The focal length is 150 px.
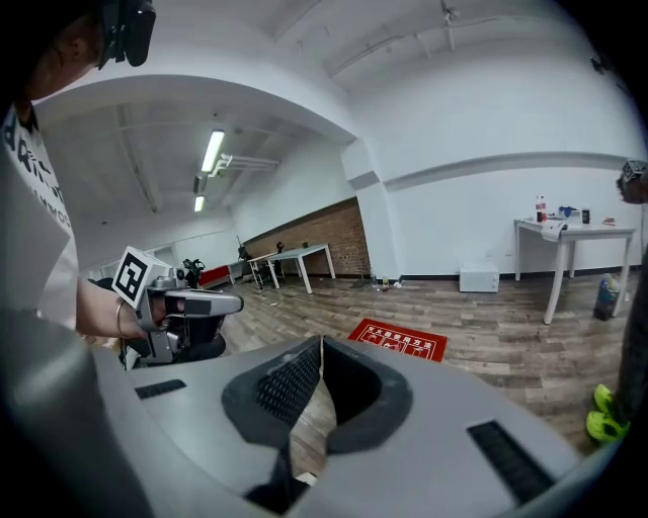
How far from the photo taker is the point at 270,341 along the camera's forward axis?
150.0cm

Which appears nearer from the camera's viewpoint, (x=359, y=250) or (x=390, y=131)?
(x=390, y=131)

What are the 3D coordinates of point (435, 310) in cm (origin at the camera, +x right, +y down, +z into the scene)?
(115.3, 49.1, 131.8)

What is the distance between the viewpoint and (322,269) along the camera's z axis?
3.294 metres

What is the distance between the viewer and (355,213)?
95.71 inches

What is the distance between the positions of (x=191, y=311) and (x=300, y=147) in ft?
11.046

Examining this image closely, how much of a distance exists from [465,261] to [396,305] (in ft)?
3.646

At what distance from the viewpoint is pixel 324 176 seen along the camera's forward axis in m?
2.464

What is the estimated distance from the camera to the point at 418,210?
70.74 inches

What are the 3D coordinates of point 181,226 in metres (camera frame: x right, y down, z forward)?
(-5.039, -1.286, 4.269)

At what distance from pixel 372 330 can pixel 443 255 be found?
1.846m

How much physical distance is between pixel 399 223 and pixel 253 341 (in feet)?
7.969

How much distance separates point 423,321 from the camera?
1.238 meters

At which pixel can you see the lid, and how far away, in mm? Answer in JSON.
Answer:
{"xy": [398, 337], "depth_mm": 516}

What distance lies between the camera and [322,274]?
3.342 metres

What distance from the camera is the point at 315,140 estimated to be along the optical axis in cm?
233.8

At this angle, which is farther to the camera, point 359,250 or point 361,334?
point 359,250
